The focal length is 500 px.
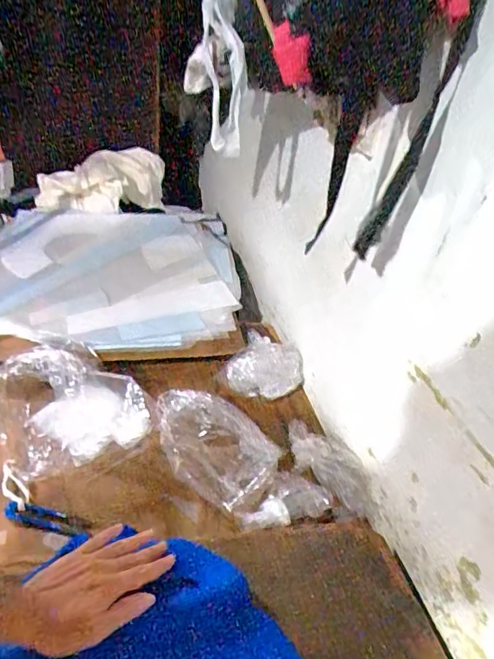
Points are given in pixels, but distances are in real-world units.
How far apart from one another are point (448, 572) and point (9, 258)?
38.13 inches

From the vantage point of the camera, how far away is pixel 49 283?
1021mm

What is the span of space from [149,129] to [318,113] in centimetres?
71.0

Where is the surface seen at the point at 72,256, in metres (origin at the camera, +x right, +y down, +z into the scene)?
(-0.398, -0.167, 1.126)

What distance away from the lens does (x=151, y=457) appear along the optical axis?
0.742m

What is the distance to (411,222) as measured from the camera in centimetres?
59.6

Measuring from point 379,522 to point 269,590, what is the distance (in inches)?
7.15

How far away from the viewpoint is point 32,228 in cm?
121.6

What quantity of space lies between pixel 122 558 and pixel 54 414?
0.328 meters

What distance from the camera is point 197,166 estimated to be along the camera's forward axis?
1.453 metres

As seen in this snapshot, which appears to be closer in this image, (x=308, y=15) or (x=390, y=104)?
(x=308, y=15)

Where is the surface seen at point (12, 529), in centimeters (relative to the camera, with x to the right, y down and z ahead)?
(-30.5, 26.0, 64.4)

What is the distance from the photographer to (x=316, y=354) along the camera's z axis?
861 millimetres

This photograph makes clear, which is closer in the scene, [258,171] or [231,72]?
[231,72]

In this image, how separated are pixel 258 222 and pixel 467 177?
67.7cm

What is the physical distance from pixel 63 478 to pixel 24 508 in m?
0.063

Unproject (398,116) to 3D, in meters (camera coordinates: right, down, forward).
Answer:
(0.183, -0.258, 0.600)

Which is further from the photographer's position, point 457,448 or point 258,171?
point 258,171

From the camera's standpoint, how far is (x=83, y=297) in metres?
0.986

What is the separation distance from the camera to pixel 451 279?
567 mm

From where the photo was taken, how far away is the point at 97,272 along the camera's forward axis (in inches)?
41.52

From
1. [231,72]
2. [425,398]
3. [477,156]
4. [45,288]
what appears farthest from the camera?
[45,288]

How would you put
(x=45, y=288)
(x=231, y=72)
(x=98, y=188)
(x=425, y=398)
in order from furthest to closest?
(x=98, y=188) → (x=45, y=288) → (x=231, y=72) → (x=425, y=398)
